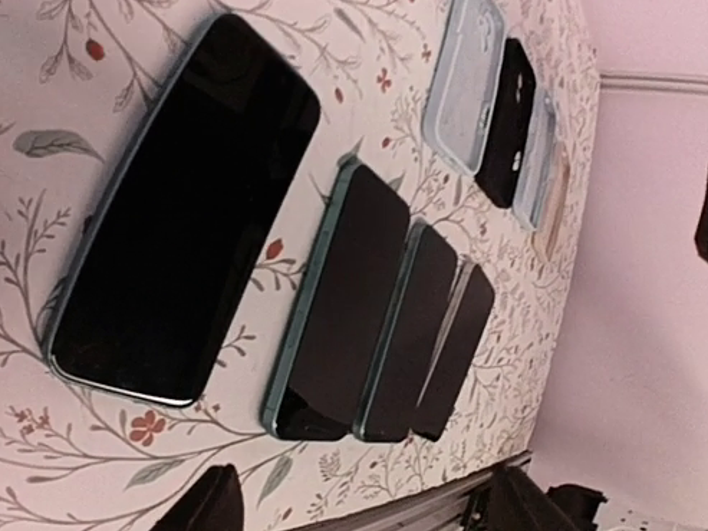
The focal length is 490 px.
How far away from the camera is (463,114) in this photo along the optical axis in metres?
0.34

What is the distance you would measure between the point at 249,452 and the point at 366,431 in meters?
0.09

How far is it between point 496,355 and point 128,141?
440 millimetres

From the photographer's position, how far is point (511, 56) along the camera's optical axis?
389mm

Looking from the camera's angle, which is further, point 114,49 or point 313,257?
point 313,257

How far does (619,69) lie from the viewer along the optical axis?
32.03 inches

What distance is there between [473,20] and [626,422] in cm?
69.7

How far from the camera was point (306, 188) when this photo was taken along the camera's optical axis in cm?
23.0

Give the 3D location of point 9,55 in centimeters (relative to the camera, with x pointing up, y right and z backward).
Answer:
(6.1, -10.4, -11.2)

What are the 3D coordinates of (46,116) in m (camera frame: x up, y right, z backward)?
(0.045, -0.096, -0.127)

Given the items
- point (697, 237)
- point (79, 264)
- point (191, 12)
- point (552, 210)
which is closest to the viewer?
point (79, 264)

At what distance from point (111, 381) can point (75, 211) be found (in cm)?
5.9

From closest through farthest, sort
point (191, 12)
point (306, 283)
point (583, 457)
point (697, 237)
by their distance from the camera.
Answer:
point (191, 12)
point (306, 283)
point (697, 237)
point (583, 457)

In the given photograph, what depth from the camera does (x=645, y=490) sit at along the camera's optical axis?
662 millimetres

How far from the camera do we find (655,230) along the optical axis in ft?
2.48

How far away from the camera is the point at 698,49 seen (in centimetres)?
66.0

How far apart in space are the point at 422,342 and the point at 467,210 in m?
0.12

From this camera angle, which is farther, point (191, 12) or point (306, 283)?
point (306, 283)

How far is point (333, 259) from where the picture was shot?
9.55 inches

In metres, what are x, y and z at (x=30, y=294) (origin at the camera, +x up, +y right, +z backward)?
(-0.010, -0.103, -0.134)

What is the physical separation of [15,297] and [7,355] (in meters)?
0.02

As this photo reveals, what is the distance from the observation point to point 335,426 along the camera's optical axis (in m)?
0.26
